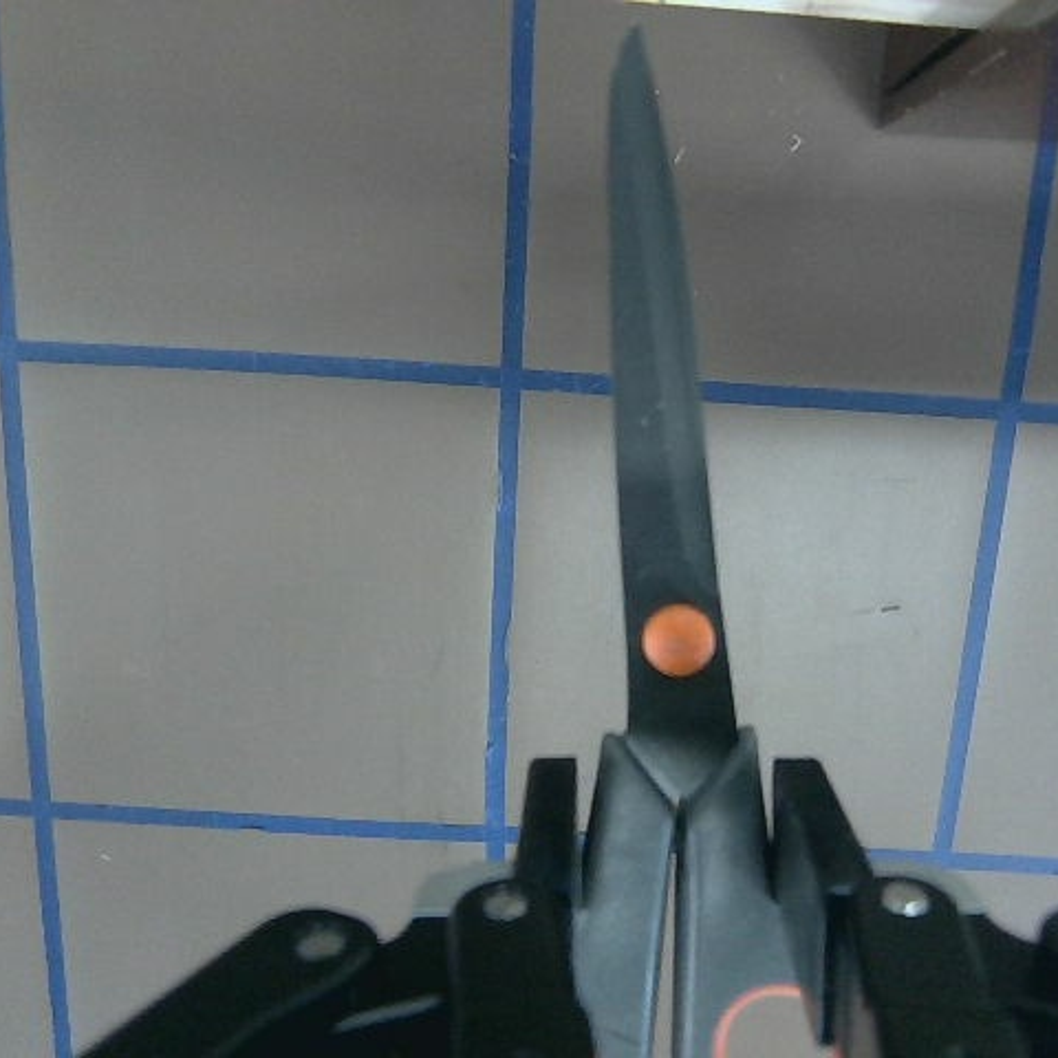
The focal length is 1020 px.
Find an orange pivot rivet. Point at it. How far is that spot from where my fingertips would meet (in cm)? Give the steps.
Where the fingertips would meet: at (673, 897), depth ≈ 16.0 cm
Orange pivot rivet: at (679, 633), depth ≈ 14.8 cm
Ahead = object depth - fingertip depth = 14.8 - 16.0 = -1.2 cm
Right of the fingertips ≈ 0.0 cm
Down from the fingertips ≈ -4.3 cm
Straight-line distance = √(ahead² + right² + down²) = √((-1.2)² + 0.0² + (-4.3)²) = 4.5 cm
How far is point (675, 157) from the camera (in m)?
0.465
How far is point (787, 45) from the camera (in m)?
0.455
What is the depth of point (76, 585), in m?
0.509
